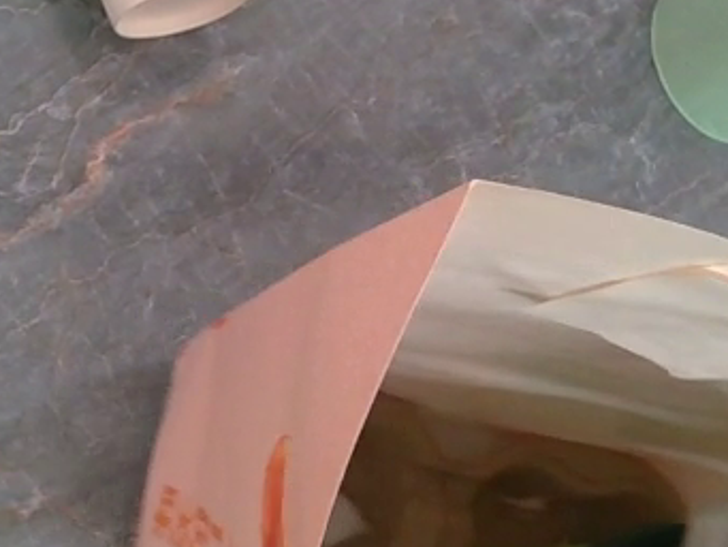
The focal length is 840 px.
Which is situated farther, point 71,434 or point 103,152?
point 103,152

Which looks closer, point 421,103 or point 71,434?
point 71,434

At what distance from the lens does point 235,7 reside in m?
0.369

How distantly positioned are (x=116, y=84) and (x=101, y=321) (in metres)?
0.105

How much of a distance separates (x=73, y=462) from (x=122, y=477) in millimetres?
21

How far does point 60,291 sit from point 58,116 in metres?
0.075

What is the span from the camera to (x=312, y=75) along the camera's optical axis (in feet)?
1.331

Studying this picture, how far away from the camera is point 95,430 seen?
0.330 meters

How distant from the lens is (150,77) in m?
0.370

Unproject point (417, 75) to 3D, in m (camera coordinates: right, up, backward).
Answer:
(0.026, 0.099, -0.432)

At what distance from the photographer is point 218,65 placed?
38.6cm

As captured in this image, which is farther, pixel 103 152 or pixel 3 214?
pixel 103 152

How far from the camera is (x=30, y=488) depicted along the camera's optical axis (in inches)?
12.41

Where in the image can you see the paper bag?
[314, 362]

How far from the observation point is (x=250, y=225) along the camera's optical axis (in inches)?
14.85

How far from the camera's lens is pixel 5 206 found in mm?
332

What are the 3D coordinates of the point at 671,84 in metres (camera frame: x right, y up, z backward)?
(0.173, 0.106, -0.499)
